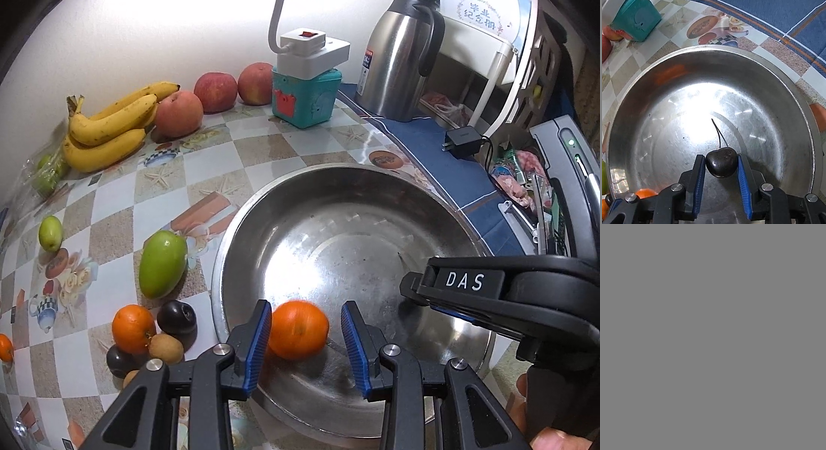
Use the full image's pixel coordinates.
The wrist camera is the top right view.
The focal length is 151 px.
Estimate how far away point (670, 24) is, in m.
0.22
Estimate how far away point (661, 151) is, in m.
0.17
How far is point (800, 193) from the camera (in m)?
0.10
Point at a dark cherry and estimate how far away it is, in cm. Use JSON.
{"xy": [722, 163], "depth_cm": 11.6}
